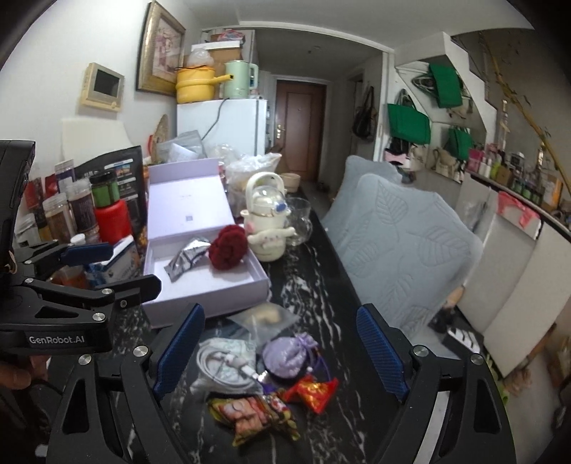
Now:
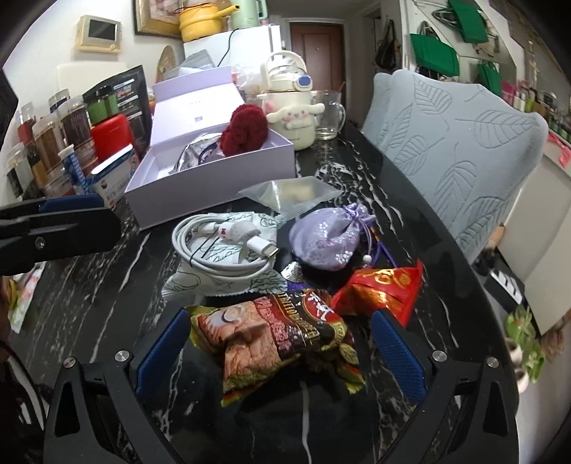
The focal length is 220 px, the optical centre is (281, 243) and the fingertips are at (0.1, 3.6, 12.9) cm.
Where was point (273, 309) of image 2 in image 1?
[258, 405]
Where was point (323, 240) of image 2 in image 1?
[283, 362]
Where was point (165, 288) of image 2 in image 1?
[192, 387]
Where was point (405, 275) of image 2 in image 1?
[325, 387]
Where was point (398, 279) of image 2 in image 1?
[320, 389]
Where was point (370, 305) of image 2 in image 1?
[304, 401]
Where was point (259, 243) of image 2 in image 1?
[248, 370]
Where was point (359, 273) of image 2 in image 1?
[301, 383]
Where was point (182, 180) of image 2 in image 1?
[186, 301]
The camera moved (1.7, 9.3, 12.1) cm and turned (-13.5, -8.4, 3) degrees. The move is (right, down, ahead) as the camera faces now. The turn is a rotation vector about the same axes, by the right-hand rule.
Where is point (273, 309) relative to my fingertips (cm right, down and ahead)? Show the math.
In image 1: (258, 405)
Lens distortion: too large to triangulate
Estimated depth: about 10.5 cm
Right of the camera: about -0.4 cm
Down from the camera: about 3.3 cm
Offset = (right, down, depth) - fingertips = (-0.4, 3.3, 10.5) - (0.1, 3.6, 12.9) = (-0.5, -0.3, -2.4) cm
Between the fingers? yes
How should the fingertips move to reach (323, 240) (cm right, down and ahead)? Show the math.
In image 1: (283, 362)
Lens distortion: too large to triangulate
Estimated depth: about 16.4 cm
Right of the camera = (x - centre x) * depth / focal length = (323 - 281) * 16.4 / 220 = 3.1 cm
Down from the camera = (y - centre y) * depth / focal length = (240 - 243) * 16.4 / 220 = -0.2 cm
Offset = (right, down, depth) - fingertips = (3.1, -0.2, 16.4) - (0.1, 3.6, 12.9) = (3.0, -3.8, 3.5) cm
Between the fingers? no
